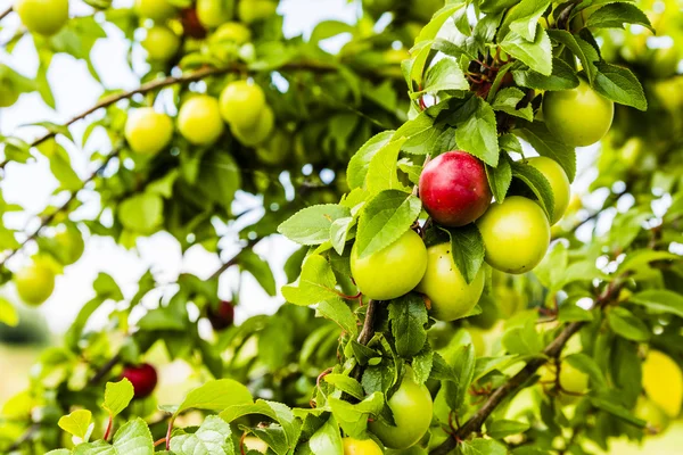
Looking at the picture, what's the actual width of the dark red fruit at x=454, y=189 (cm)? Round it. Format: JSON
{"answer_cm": 3}
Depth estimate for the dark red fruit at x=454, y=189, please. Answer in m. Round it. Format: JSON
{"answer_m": 0.42}
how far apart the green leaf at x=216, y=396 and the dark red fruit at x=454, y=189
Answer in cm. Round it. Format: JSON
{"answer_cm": 13}
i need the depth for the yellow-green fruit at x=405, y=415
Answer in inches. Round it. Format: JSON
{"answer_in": 17}
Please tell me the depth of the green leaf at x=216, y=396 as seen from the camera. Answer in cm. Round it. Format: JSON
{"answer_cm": 45}
